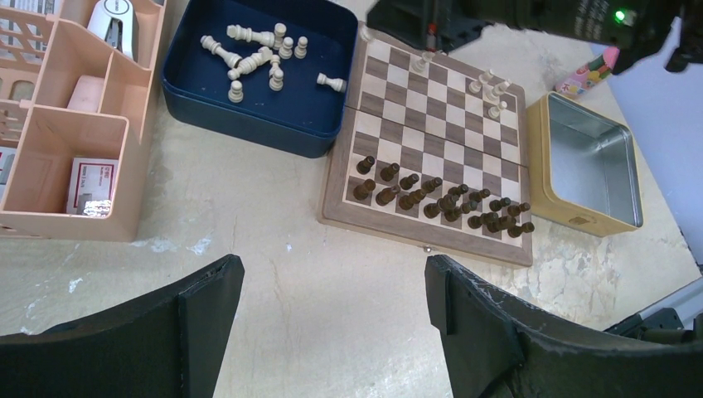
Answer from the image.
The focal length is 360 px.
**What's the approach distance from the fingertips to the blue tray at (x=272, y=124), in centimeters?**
22.3 centimeters

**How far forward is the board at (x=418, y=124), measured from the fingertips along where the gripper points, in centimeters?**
30.7 centimeters

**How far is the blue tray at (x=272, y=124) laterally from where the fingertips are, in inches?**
Left 3.1 inches

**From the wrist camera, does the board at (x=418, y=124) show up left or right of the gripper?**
Right

